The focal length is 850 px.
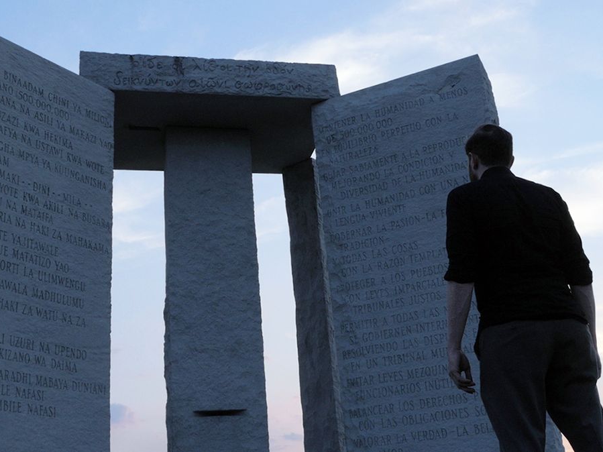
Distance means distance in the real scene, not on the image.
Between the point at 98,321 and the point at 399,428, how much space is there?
280cm

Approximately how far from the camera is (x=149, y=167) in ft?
33.4

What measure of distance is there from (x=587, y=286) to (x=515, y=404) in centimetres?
61

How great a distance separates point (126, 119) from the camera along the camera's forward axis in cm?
901

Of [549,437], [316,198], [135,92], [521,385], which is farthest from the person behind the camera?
[316,198]

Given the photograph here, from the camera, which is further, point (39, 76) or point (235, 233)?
point (235, 233)

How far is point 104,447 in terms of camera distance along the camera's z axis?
7.00 metres

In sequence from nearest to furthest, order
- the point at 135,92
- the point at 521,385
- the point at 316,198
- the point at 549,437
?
the point at 521,385 → the point at 549,437 → the point at 135,92 → the point at 316,198

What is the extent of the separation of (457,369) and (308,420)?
6.88 m

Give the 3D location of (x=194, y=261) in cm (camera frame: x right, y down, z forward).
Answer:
(-109, 36, 864)

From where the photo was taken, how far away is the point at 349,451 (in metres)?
7.63

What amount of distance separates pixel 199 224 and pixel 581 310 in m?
6.10

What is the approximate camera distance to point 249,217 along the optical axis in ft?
29.7

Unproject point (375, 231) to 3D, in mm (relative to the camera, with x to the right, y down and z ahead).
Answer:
(703, 48, 8096)

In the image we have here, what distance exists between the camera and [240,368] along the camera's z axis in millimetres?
8428

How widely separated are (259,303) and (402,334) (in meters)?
1.72

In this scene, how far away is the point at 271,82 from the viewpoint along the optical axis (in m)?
8.87

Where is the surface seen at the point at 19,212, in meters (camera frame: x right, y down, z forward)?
(-2.32, -0.11, 6.88)

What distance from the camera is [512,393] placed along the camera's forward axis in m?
2.81

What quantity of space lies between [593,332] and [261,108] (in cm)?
634

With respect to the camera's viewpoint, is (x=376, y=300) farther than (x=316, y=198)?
No

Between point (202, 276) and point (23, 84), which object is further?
point (202, 276)

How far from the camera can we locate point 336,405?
363 inches
